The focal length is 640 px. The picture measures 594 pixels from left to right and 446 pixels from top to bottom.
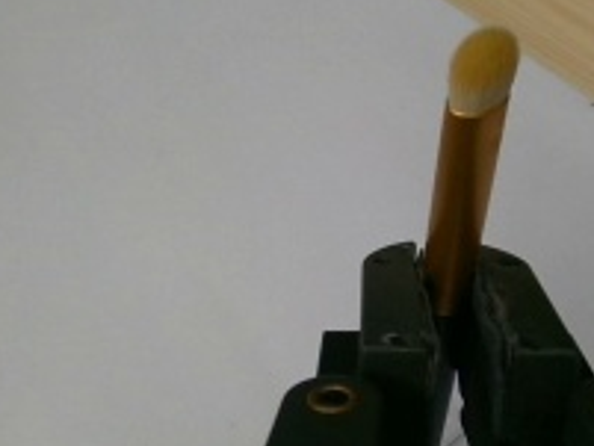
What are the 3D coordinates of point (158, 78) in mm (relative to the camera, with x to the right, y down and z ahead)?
(-73, -78, 362)

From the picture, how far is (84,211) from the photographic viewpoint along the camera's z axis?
33.2 centimetres

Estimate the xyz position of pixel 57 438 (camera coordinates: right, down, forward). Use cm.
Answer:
(-9.7, 8.9, 27.4)

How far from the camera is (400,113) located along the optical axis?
0.985 ft

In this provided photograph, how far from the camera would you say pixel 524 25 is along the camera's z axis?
0.33 metres

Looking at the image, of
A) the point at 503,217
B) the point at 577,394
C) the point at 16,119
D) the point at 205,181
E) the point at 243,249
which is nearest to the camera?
the point at 577,394

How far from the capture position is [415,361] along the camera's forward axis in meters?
0.07

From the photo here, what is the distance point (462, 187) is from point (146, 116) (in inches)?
11.37

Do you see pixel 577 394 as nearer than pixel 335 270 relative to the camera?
Yes

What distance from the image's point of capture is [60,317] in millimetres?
304

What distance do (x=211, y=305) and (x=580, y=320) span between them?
5.97 inches

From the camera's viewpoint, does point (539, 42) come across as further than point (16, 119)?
No

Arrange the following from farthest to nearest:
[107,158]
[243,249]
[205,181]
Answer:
[107,158] > [205,181] > [243,249]

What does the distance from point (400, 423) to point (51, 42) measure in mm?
388

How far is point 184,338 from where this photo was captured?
0.911 feet

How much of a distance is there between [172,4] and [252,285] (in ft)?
0.64

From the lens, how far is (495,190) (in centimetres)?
26.6

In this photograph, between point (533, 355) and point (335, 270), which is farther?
point (335, 270)

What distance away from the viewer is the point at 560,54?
0.32m

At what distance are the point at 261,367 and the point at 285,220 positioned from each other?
0.07 metres

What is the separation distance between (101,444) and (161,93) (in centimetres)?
18.3

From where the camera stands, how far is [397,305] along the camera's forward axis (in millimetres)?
85

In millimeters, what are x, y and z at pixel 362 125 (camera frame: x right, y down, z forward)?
(32, -46, 304)
